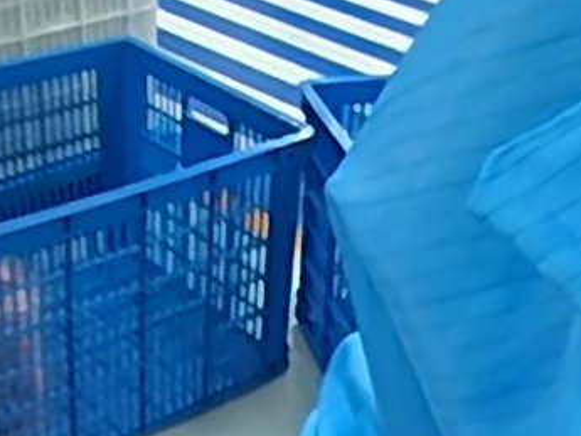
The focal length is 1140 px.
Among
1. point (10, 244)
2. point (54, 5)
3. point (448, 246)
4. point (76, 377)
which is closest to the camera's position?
point (448, 246)

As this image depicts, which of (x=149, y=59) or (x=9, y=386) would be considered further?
(x=149, y=59)

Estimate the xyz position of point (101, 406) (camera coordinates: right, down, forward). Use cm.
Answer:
(-24.0, 24.0, 144.1)

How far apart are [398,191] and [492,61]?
0.101ft

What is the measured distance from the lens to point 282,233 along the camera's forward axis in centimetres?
152.8

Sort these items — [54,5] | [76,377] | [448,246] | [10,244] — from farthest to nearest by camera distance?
1. [54,5]
2. [76,377]
3. [10,244]
4. [448,246]

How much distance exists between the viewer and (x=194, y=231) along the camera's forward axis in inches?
56.23

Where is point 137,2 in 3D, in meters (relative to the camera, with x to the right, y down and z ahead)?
(-0.245, -0.344, 1.799)

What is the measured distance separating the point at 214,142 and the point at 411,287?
4.809 feet

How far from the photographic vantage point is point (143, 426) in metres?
1.483

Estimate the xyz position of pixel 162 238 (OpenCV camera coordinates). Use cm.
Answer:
(-15.9, 2.5, 140.0)

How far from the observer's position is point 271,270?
153.8cm

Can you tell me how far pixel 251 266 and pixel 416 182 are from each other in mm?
1289

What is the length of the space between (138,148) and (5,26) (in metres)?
0.293

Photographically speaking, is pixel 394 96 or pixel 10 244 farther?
pixel 10 244

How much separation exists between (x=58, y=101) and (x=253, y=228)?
392 millimetres

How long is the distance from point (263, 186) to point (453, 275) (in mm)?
1239

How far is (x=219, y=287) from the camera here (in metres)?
1.498

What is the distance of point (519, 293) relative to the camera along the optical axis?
22.4cm

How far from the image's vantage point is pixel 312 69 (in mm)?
2457

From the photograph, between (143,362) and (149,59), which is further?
(149,59)

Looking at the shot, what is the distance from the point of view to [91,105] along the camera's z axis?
67.08 inches

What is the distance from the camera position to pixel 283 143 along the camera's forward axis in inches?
56.26
